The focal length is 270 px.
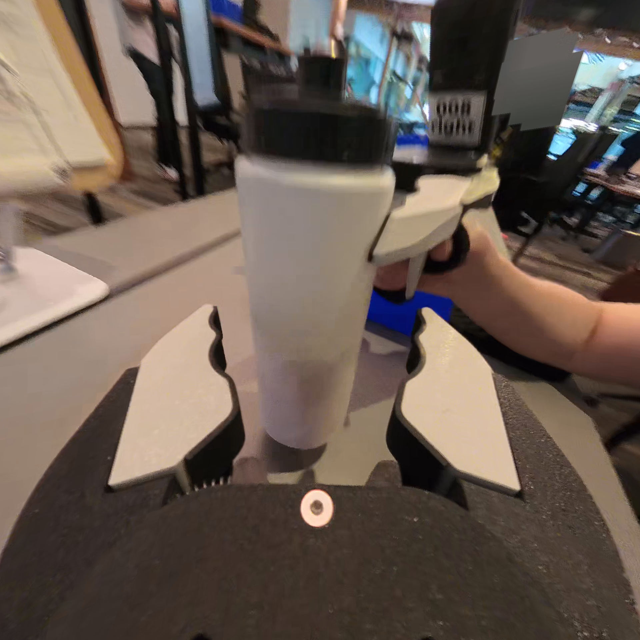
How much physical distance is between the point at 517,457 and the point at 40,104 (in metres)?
0.40

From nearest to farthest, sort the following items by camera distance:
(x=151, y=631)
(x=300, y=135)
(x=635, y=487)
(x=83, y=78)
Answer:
(x=151, y=631), (x=300, y=135), (x=83, y=78), (x=635, y=487)

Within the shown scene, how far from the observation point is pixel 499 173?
1812mm

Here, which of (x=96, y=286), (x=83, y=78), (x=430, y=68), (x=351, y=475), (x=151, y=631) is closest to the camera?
(x=151, y=631)

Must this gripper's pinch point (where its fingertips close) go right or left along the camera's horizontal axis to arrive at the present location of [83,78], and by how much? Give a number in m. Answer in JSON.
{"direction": "left", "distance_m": 0.224}

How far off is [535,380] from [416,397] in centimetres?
38.9

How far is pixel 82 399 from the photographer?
23.1cm

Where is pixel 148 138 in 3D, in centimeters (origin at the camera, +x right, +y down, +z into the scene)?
(-242.5, -256.2, 379.7)

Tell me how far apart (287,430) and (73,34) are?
3.217ft

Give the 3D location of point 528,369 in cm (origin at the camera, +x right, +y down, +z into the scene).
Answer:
(28.4, 6.7, 36.5)

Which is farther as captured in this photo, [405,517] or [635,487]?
[635,487]

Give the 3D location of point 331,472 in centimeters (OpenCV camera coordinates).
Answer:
(1.0, 12.8, 22.5)

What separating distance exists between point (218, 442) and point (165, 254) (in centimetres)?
44.0

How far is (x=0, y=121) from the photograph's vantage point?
210 mm

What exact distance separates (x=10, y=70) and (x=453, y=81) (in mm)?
336

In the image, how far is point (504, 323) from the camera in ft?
1.03

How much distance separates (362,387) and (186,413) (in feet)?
0.81

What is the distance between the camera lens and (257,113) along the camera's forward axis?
0.09 meters

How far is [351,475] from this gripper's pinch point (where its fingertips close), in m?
0.16

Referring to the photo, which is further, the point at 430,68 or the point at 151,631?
the point at 430,68

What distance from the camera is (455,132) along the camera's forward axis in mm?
193

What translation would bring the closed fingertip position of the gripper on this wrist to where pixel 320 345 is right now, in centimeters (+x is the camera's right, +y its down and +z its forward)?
(0.1, 2.1, -0.4)

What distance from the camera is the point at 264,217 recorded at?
0.348ft

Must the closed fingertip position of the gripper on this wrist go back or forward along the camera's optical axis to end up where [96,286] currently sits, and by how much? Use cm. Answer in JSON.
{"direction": "forward", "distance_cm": 19.0}

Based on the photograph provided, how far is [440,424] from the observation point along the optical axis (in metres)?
0.07

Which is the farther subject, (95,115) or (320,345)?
(95,115)

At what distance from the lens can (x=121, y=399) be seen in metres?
0.07
